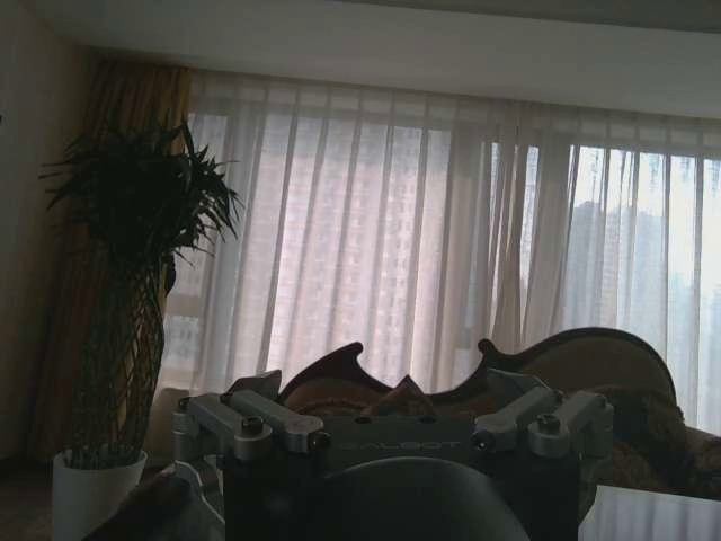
1. what is the distance from camera to the spot at pixel (692, 171) minus the distance to the spot at pixel (279, 44)
Give it in meters. Digits only.
0.42
2. Depth reading at the spot at pixel (376, 62) in meters? Digits only.
2.21
3. Which is at a greater distance from the camera, the spot at pixel (587, 302) or the spot at pixel (190, 33)?
spot at pixel (587, 302)
